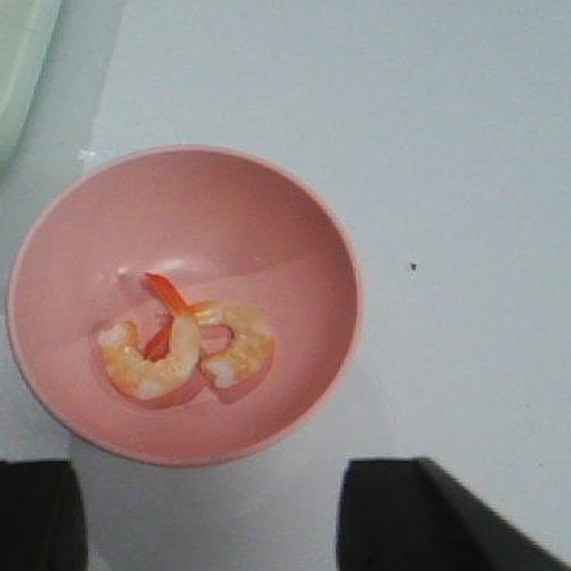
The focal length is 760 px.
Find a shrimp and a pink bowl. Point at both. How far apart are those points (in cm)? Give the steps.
Shrimp: pixel (144, 379), depth ≈ 31.5 cm
Pink bowl: pixel (209, 217), depth ≈ 33.3 cm
Gap across the image ≈ 7.5 cm
Depth gap = 33.3 - 31.5 = 1.8 cm
Straight-line distance = √(gap across the image² + depth gap²) = √(7.5² + 1.8²) = 7.7 cm
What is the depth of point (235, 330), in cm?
32.8
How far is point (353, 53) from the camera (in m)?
0.413
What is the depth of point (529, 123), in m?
0.390
